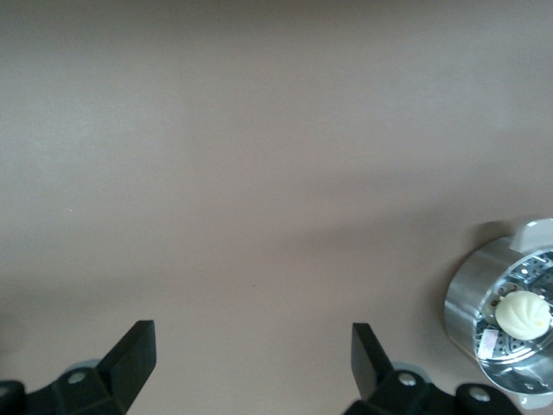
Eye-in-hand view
Q1. What is the depth value of pixel (41, 183)?
A1. approx. 46 cm

Q2. Is pixel (330, 128) farther from the camera than pixel (498, 374), or is it the other way around?
A2. pixel (498, 374)

Q3. How much distance separates the camera from pixel (35, 118)?
A3. approx. 44 cm

Q4. In the actual world, pixel (416, 203) is how far from pixel (35, 118)?
A4. approx. 55 cm

Q5. What distance is pixel (416, 203) from the camera at?
A5. approx. 52 cm

Q6. Report the depth value at pixel (347, 213).
A6. approx. 51 cm

Q7. what is distance between pixel (41, 183) and pixel (498, 374)
A7. approx. 77 cm

Q8. Find the distance between pixel (212, 352) and pixel (347, 213).
A8. approx. 31 cm

